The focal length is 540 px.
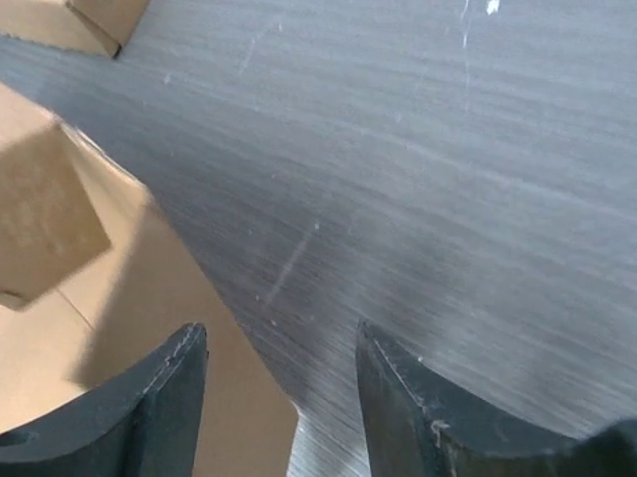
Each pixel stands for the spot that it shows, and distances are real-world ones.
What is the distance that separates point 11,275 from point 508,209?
8.99 inches

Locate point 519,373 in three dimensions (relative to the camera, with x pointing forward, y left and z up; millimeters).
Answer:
(250, -92, -62)

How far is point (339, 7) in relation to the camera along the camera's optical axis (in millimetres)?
382

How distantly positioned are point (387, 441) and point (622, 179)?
21.3 cm

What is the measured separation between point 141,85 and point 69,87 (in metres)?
0.110

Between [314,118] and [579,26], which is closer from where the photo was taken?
[579,26]

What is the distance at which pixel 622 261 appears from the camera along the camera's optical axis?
9.70 inches

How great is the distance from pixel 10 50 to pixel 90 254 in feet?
1.762

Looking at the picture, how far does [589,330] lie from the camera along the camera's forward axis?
0.798ft

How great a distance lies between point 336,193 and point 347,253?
40mm

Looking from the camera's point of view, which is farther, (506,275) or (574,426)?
(506,275)

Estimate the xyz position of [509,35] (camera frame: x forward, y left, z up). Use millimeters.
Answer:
(311, -106, 112)

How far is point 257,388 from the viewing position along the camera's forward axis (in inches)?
8.90

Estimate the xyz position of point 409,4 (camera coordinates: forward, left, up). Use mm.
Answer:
(353, -57, 148)

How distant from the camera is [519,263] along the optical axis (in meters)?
0.267

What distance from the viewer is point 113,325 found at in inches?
6.01

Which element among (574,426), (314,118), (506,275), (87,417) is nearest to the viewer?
(87,417)

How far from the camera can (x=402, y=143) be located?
1.052 ft

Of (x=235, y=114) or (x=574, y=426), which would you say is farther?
(x=235, y=114)

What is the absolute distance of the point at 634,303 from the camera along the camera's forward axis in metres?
0.239

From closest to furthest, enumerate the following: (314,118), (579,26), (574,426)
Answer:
(574,426), (579,26), (314,118)

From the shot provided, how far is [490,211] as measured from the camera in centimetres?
28.2

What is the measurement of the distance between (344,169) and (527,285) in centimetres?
12.8
